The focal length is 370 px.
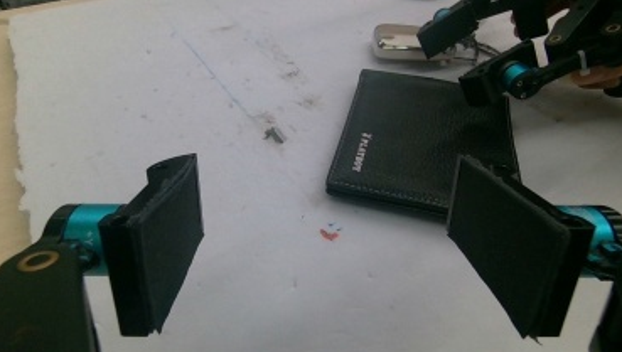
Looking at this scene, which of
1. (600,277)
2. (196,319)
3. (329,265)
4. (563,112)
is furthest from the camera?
(563,112)

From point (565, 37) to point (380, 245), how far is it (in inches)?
5.88

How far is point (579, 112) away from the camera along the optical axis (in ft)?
0.88

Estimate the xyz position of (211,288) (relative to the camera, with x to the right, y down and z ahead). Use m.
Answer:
(-0.045, 0.051, 0.165)

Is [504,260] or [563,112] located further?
[563,112]

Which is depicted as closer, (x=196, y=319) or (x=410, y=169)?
(x=196, y=319)

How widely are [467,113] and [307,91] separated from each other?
11.0 cm

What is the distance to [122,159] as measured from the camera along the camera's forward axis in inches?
8.51

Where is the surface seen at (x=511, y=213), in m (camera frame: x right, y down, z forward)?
(0.045, 0.008, 0.084)

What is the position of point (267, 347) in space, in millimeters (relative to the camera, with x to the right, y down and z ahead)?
(-18, 70, 149)

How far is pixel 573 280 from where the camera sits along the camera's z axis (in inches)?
2.87

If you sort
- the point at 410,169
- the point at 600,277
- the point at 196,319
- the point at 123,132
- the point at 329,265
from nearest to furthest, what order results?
the point at 600,277, the point at 196,319, the point at 329,265, the point at 410,169, the point at 123,132

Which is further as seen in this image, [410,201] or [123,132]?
[123,132]

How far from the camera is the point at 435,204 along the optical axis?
187 millimetres

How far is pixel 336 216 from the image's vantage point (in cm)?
19.5

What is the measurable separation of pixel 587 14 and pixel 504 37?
0.480 feet

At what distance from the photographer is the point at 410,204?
0.623 ft

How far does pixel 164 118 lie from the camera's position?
244mm

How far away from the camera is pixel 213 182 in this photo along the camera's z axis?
20.7 centimetres

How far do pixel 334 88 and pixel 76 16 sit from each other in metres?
0.27

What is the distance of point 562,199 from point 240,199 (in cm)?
18.0

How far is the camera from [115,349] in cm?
14.5

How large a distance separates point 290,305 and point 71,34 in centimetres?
31.9
